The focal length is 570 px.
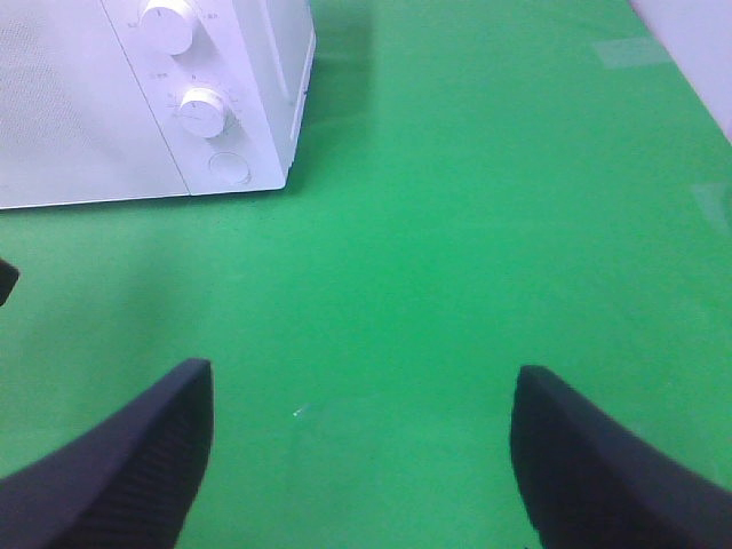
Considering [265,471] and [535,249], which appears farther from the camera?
[535,249]

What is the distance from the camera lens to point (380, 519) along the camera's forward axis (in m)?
0.342

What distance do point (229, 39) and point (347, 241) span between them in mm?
185

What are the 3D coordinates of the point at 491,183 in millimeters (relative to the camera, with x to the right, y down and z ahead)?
(115, -64, 527)

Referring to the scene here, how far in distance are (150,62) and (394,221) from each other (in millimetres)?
232

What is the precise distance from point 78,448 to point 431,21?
75.4 cm

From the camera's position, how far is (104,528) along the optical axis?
0.069 meters

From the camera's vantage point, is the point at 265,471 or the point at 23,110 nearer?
the point at 265,471

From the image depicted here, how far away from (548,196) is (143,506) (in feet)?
1.557

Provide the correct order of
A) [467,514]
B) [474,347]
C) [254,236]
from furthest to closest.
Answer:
[254,236] → [474,347] → [467,514]

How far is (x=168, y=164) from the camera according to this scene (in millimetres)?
510

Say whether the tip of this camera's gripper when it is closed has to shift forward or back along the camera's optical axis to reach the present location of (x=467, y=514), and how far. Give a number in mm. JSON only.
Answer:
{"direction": "forward", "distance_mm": 218}

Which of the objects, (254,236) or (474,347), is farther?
(254,236)

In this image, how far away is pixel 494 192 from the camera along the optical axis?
518 millimetres

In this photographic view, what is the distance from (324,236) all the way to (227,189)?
0.342 ft

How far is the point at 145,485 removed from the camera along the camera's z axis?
8.4 cm

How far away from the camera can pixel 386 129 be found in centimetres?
60.1

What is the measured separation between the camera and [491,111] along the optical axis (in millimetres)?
602

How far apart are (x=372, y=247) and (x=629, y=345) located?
21.0 cm

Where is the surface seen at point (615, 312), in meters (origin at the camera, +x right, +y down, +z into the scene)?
(0.182, 0.044, 0.419)

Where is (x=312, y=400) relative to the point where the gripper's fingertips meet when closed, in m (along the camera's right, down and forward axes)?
(-0.037, 0.072, 0.278)

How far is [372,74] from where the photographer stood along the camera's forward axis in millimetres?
677

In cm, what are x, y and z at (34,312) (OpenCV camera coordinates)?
(-27.8, 5.0, 48.5)

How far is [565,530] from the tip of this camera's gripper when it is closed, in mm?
44

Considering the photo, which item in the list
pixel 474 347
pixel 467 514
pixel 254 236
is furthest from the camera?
pixel 254 236

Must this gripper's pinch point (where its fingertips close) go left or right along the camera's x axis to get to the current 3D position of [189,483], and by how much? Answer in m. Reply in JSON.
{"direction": "left", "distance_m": 0.032}

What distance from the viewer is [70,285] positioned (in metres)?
0.501
